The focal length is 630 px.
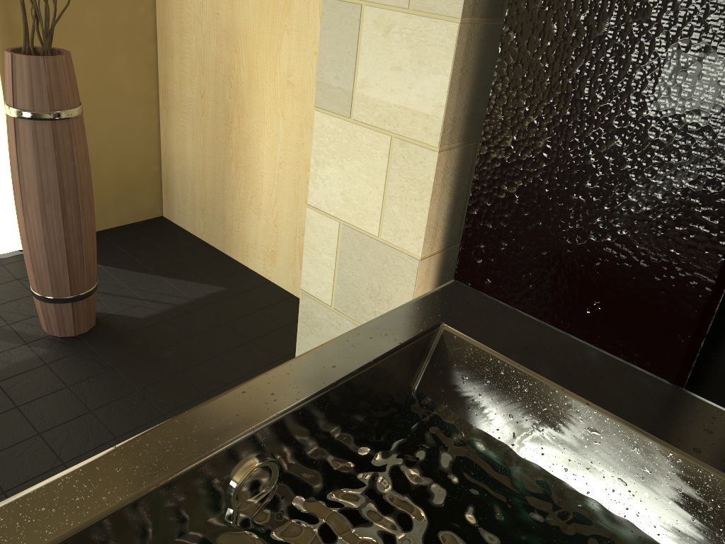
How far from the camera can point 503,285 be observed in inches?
62.5

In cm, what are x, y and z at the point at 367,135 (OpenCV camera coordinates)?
(1, -35, 174)

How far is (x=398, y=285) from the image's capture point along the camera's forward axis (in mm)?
1813

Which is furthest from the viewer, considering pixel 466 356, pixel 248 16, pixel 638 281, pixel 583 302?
pixel 248 16

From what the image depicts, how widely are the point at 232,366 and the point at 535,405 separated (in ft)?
4.55

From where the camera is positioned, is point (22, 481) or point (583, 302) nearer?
point (583, 302)

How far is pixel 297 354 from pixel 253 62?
45.7 inches

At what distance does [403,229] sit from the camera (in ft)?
5.72

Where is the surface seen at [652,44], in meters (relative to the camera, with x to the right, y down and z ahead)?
(0.56, -0.42, 1.21)

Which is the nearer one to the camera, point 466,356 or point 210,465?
point 210,465

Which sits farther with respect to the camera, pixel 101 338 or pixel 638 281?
pixel 101 338

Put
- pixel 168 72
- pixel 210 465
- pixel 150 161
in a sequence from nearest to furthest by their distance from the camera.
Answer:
pixel 210 465 < pixel 168 72 < pixel 150 161

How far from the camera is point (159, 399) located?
79.3 inches

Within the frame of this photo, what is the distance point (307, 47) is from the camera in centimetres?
226

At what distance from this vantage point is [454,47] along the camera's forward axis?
1.49 metres

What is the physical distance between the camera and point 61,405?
1.94 metres

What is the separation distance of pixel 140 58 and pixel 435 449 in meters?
2.49

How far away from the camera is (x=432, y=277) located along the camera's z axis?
1.82m

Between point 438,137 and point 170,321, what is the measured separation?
53.6 inches

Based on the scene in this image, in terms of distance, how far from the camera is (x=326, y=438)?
1.01 metres

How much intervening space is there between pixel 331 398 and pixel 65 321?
5.24 ft

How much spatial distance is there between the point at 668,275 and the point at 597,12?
1.83 ft

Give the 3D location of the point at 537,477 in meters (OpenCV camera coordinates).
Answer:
(0.28, 0.34, 1.00)
